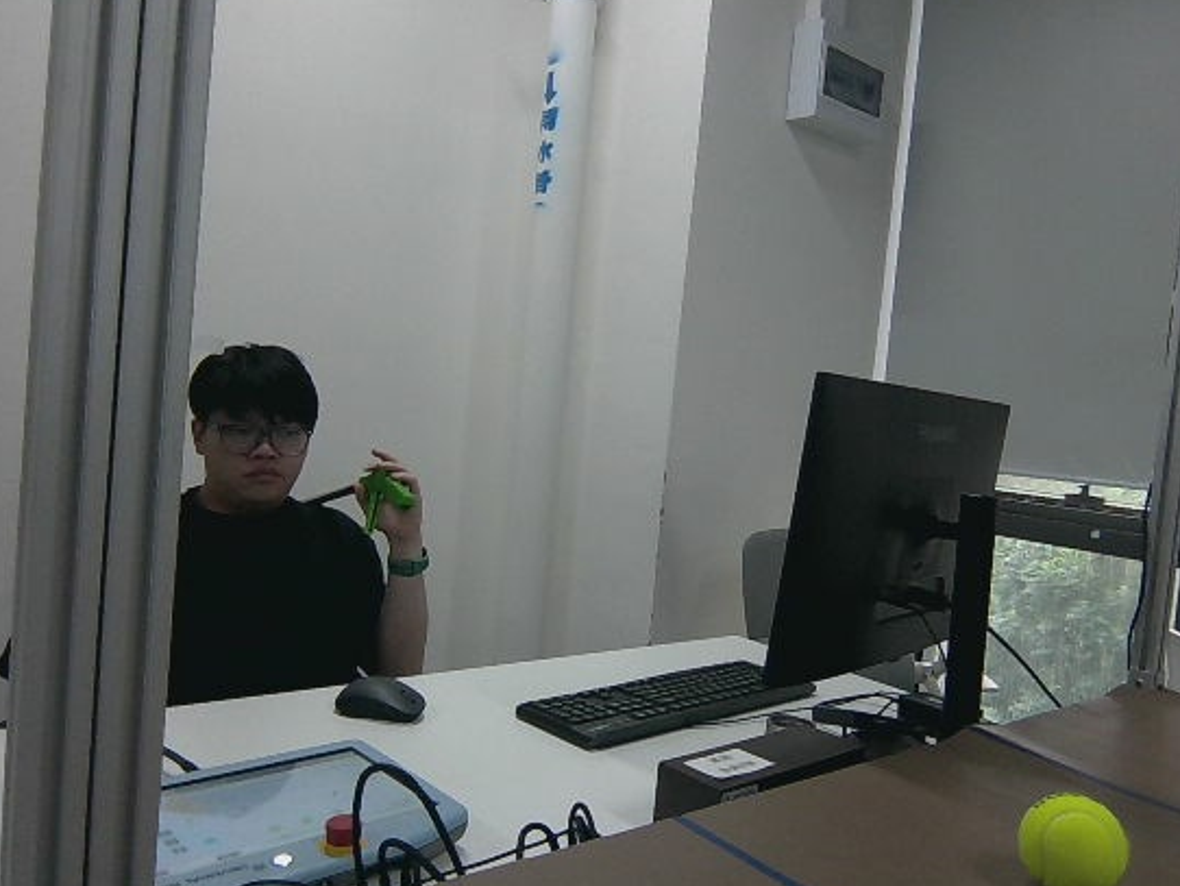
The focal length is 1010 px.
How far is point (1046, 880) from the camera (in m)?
0.665
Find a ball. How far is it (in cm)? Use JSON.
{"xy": [1074, 847], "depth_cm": 65.5}
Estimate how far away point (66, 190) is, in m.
0.432
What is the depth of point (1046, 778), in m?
0.898
